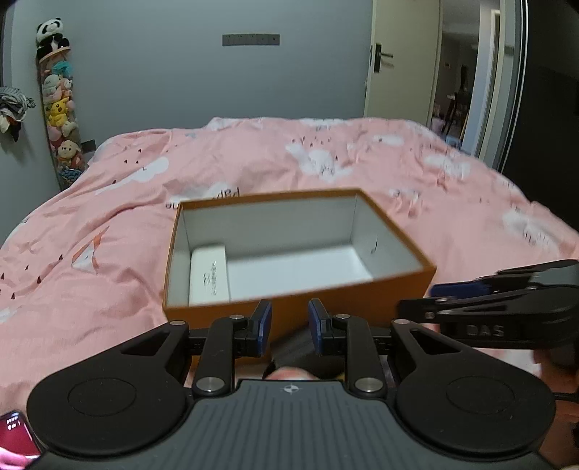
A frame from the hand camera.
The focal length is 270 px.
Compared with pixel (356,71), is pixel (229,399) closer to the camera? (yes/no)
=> yes
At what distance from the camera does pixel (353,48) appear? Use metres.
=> around 1.71 m
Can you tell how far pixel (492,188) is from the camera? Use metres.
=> around 0.66 m
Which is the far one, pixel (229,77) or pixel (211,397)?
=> pixel (229,77)
